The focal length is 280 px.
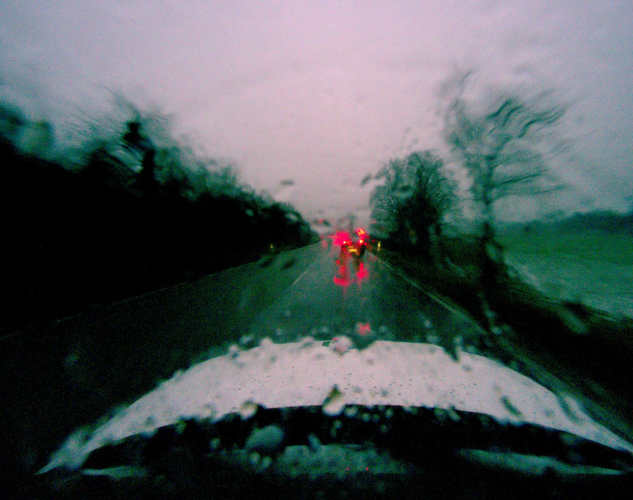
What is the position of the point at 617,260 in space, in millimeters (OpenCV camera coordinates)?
(39806, 1396, 34038)

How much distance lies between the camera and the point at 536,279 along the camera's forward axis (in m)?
23.1

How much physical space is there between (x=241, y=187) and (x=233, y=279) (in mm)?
17189

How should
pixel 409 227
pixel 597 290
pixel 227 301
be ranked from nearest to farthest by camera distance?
pixel 227 301 < pixel 597 290 < pixel 409 227

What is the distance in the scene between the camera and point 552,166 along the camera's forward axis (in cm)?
1026

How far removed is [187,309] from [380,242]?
19876 mm

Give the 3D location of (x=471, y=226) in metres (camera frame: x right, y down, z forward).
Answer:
(6.47, -0.97, 11.18)

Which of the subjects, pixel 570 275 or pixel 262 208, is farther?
pixel 262 208

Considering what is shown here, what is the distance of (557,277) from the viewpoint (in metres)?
23.9

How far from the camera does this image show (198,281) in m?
10.3

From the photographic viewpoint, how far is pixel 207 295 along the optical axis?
310 inches

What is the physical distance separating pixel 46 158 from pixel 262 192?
3123cm

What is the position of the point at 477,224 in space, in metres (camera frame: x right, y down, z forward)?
(6.71, -1.06, 11.10)

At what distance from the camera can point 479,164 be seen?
1058 cm

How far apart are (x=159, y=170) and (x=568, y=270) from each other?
120ft

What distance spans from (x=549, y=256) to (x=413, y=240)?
2113 centimetres

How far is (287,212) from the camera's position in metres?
52.4

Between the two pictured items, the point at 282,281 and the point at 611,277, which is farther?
the point at 611,277

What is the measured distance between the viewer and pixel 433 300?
21.7 ft

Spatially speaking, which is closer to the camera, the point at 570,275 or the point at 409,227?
the point at 570,275

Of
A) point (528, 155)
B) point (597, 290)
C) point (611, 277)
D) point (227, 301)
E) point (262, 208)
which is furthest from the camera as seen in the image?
point (262, 208)

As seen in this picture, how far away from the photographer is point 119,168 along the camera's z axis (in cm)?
1363

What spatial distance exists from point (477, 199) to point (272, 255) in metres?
15.5
